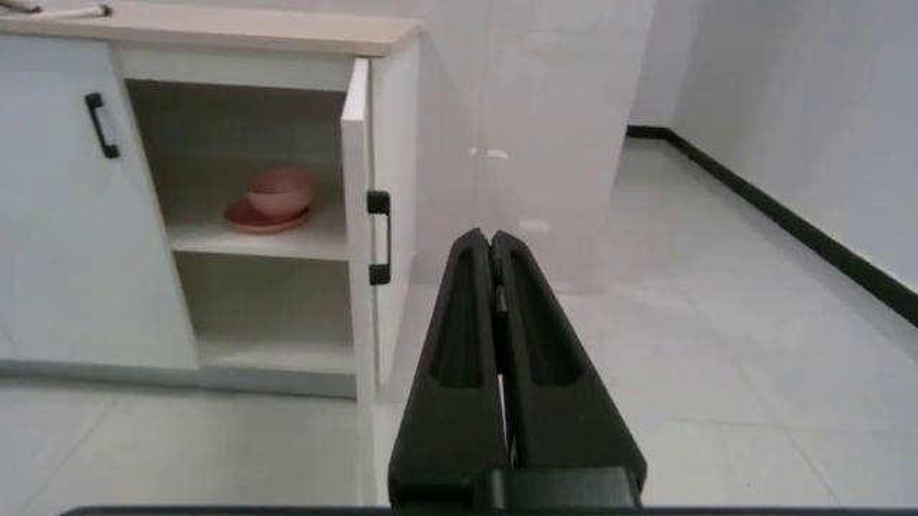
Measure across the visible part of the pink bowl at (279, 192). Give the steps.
Actual size ≈ 13.0 cm
Edge pixels: (250, 203), (312, 182)
Apparent size = sqrt((312 - 250)^2 + (203 - 182)^2) = 65 px
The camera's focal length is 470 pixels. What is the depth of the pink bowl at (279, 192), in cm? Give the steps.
Depth = focal length * actual size / apparent size = 470 * 13.0 / 65 = 94.0 cm
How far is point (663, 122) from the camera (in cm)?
296.9
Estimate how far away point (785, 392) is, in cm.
117.7
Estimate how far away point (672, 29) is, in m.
2.667
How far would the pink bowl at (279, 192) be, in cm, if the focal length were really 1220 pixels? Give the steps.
Depth = focal length * actual size / apparent size = 1220 * 13.0 / 65 = 244.0 cm
